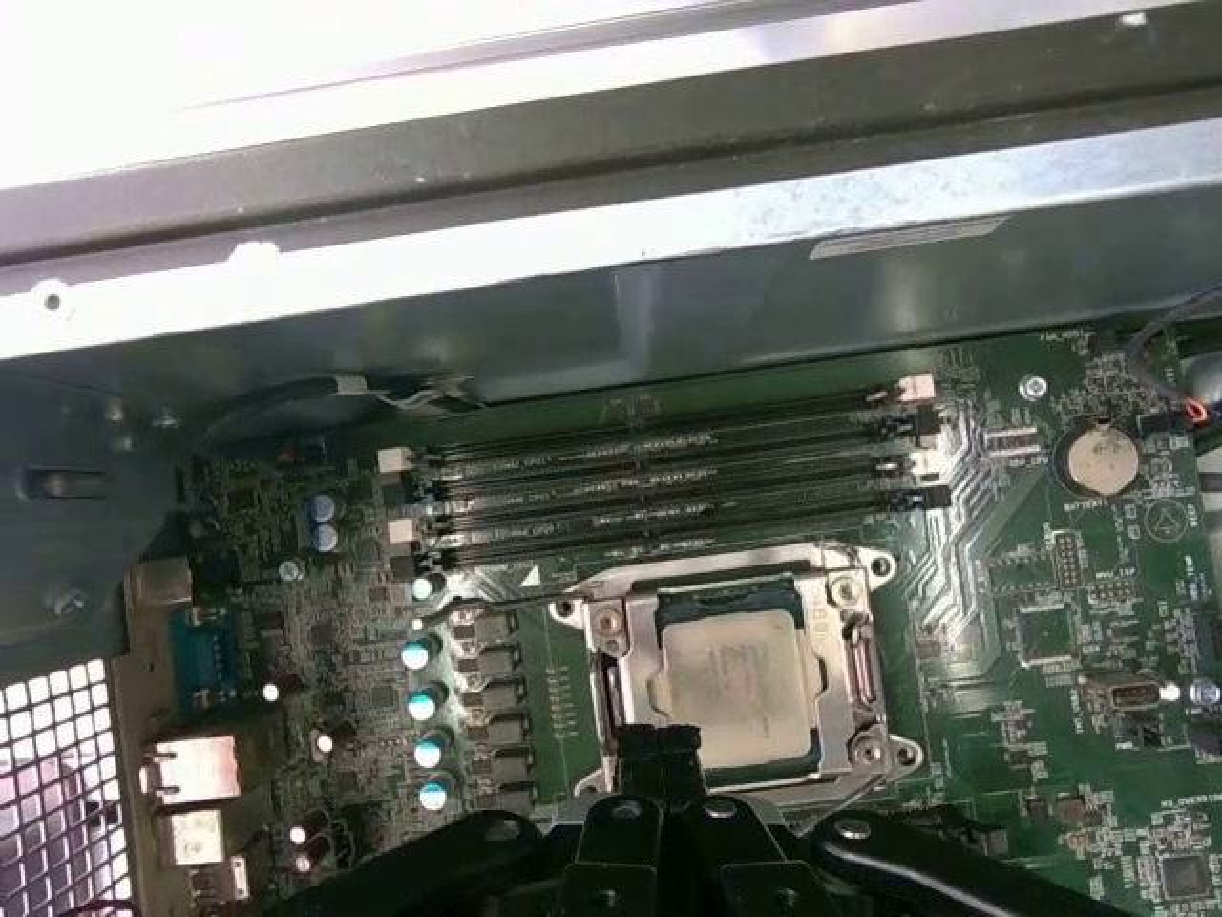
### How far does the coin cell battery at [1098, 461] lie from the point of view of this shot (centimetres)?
Approx. 21.5 cm.

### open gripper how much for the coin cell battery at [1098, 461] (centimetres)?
Approx. 2.1 cm.

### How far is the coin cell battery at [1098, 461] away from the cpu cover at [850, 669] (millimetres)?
Approx. 93 mm.

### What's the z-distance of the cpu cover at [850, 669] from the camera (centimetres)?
Approx. 21.6 cm.

